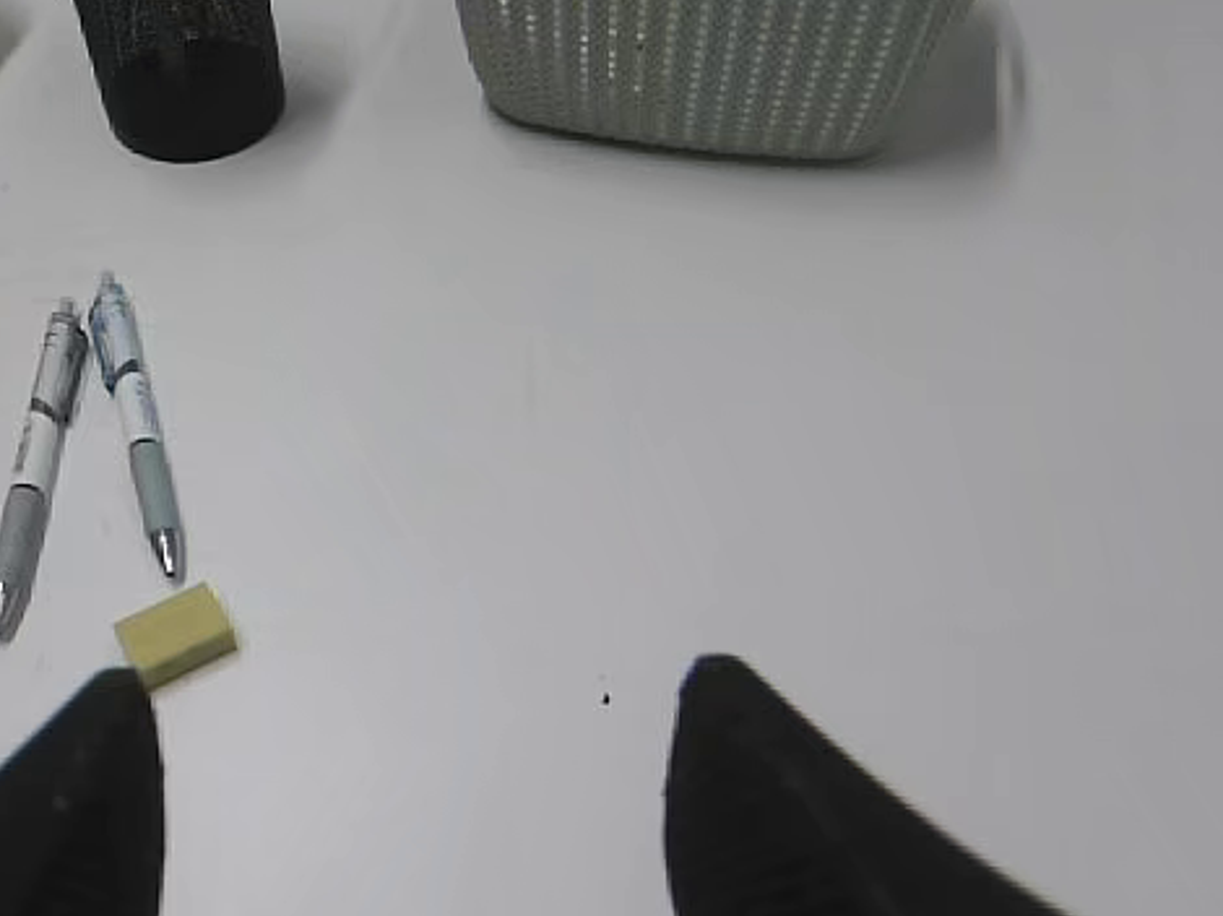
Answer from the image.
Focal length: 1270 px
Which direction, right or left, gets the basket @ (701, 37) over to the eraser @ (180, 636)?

Left

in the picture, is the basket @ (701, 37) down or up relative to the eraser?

Up

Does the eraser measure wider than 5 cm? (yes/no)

No

